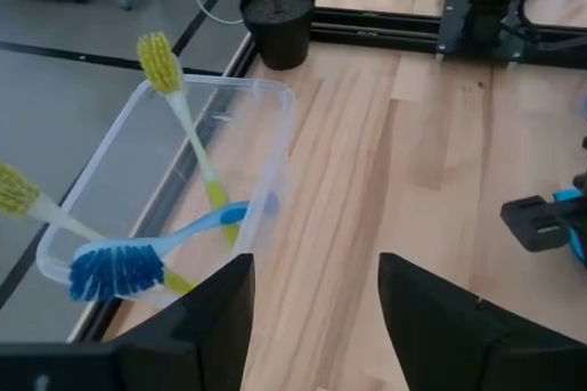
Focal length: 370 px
How far does the TCP still need to travel forward to reach the level of the blue brush seen at (116, 268)? I need it in cm. Leave out the unit. Answer: 14.9
What is the vertical displacement of the yellow-green dish brush seen at (160, 63) from the gripper axis in the gripper frame? I need it in cm. Leave out the unit. Positive means down. Answer: -6.7
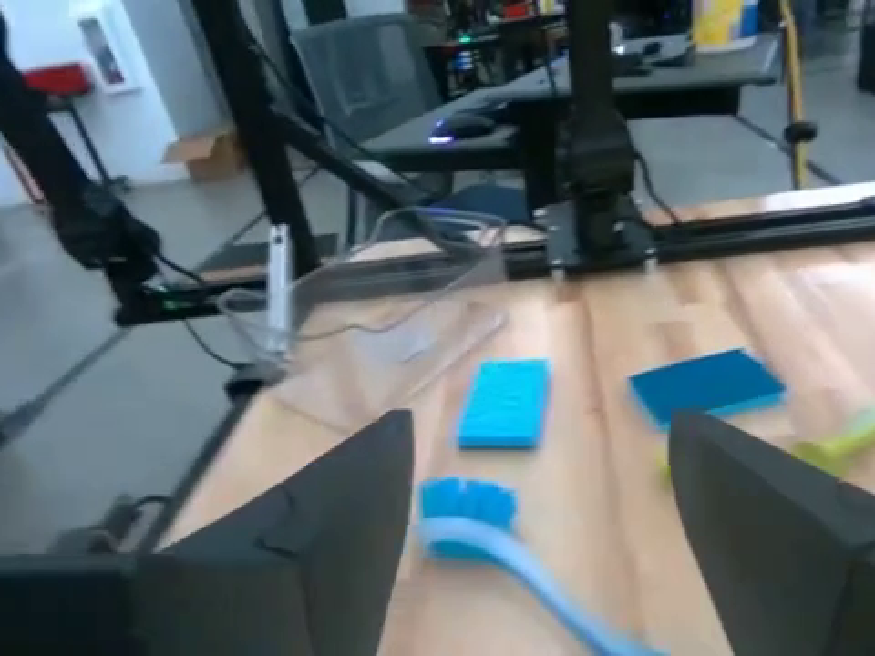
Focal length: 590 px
How far does the TCP still need to travel forward to reach the level of the light blue sponge seen at (502, 421)? I need it in cm. Leave out the unit. Answer: 31.8
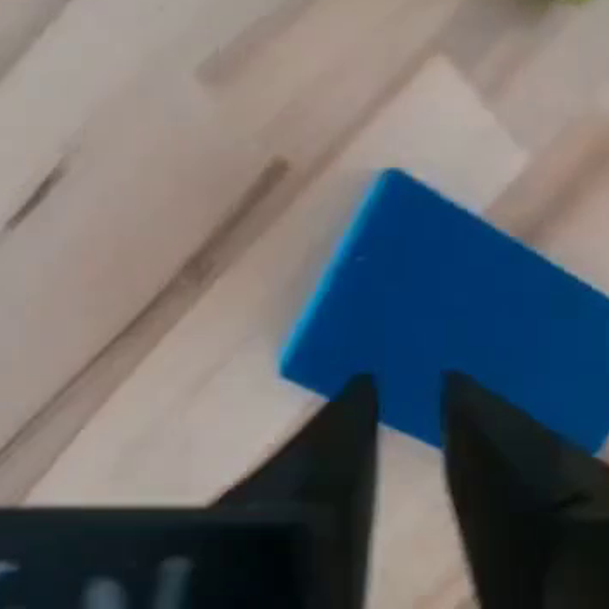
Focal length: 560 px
How far does the TCP still need to travel forward to reach the level of the dark blue sponge seen at (439, 299)? I need it in cm. Leave out the unit. Answer: 4.7
